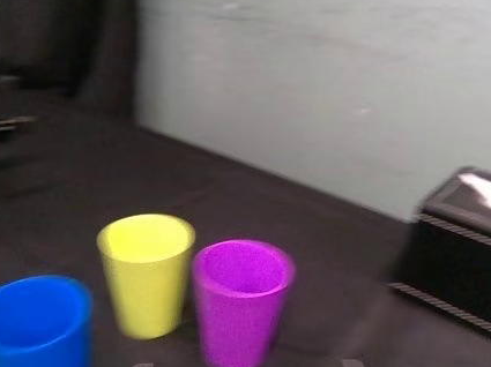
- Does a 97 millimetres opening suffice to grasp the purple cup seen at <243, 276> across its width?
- Yes
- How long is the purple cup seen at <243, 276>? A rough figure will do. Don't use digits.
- Ninety-eight millimetres
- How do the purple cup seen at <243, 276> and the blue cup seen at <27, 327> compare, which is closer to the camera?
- The blue cup
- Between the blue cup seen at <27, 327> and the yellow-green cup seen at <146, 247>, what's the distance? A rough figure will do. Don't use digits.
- One hundred eight millimetres
